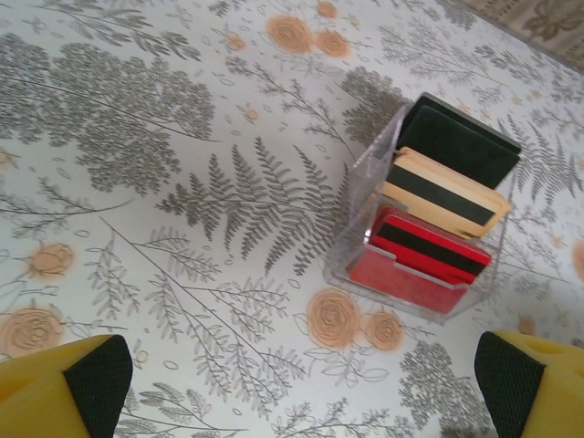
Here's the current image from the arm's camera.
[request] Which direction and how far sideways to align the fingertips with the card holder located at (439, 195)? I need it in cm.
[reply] right: 9.5
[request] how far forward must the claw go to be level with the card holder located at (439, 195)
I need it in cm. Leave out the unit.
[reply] 15.2
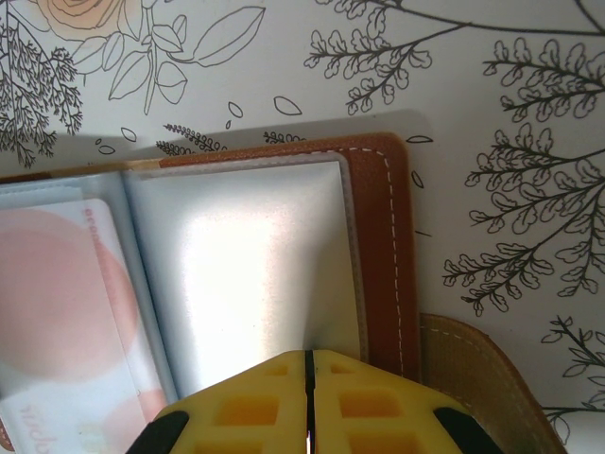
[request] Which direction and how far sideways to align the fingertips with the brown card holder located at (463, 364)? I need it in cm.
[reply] right: 3.3
